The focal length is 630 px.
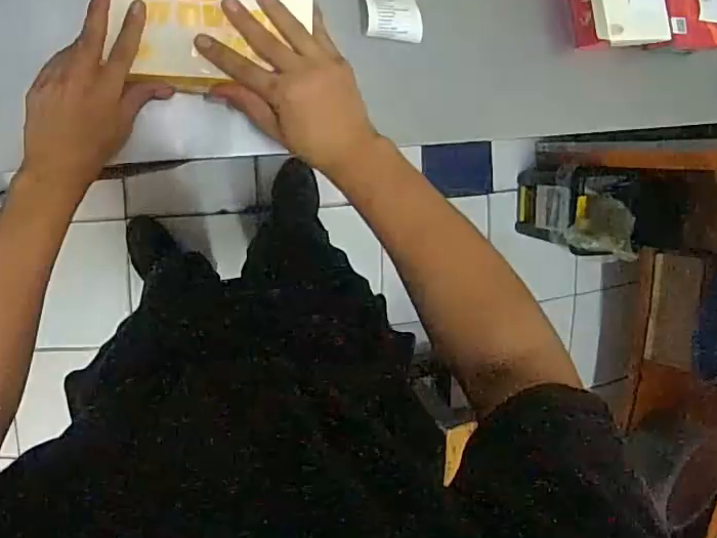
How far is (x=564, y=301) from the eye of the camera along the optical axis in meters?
1.767

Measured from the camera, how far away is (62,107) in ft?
1.411

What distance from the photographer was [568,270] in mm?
1721

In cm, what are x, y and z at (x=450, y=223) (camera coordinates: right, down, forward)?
(7.0, -3.2, 47.3)

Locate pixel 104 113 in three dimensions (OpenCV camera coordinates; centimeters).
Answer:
(-19.3, -11.9, 44.4)

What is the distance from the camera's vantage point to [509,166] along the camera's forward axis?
5.284ft

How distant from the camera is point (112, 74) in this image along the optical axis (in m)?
0.443

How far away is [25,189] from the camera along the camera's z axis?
1.361 ft

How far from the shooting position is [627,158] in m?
1.294

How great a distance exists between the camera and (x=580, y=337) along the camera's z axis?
177.4cm

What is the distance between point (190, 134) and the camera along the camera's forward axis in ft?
2.760
